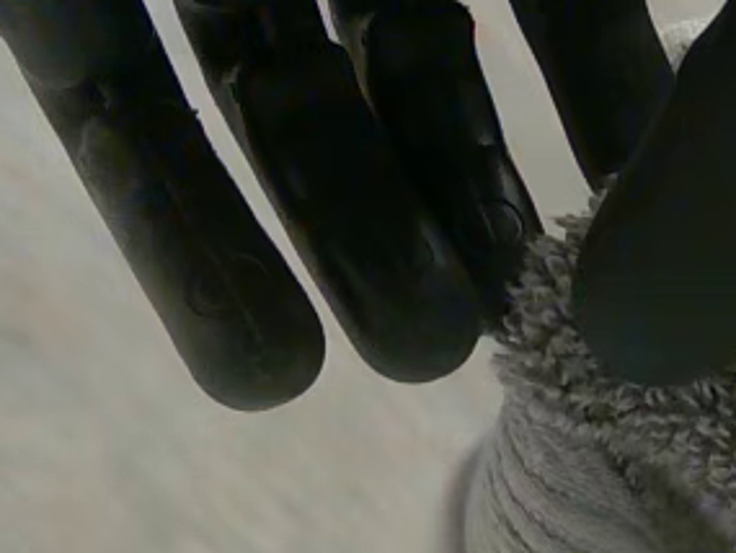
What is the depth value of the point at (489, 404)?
Its depth is about 675 mm.
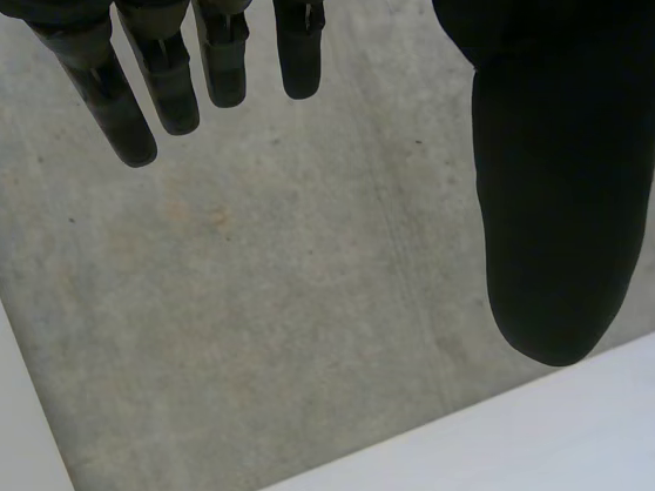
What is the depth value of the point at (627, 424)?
Its depth is about 599 mm.
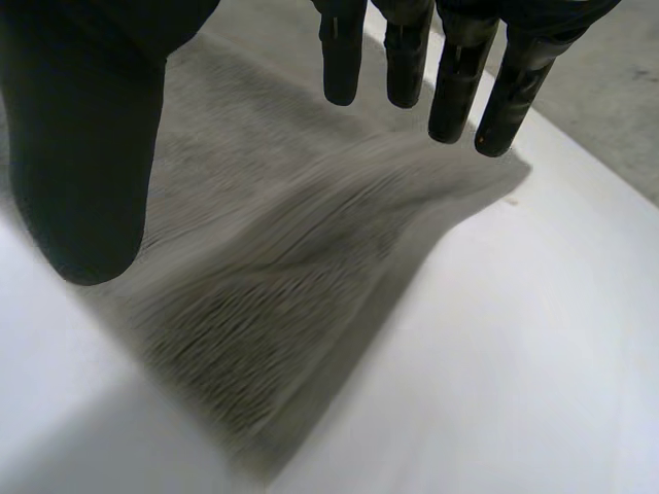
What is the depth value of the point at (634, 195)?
Its depth is about 554 mm.
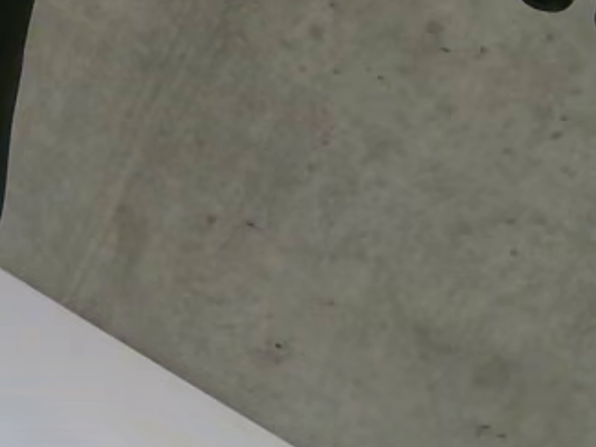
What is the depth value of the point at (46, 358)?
Its depth is about 649 mm.
